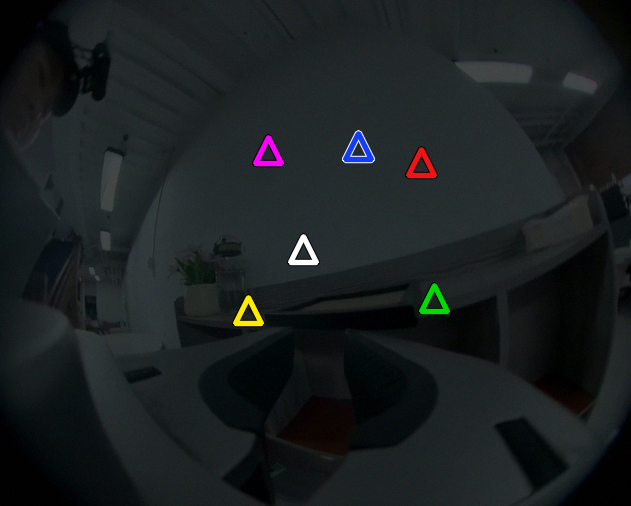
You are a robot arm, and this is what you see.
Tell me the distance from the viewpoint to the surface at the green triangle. Close to 5.1 inches.
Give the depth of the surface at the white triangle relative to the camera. Around 13.2 inches.
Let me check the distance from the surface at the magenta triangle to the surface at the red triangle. Roughly 16.6 inches in a straight line.
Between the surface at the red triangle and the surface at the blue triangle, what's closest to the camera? Closer: the surface at the red triangle
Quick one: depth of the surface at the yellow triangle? Approximately 13.2 inches.
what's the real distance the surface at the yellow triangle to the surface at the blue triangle They're about 17.4 inches apart.
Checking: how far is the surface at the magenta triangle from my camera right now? 16.8 inches from the camera.
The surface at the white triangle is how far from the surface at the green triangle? Just about 10.0 inches.
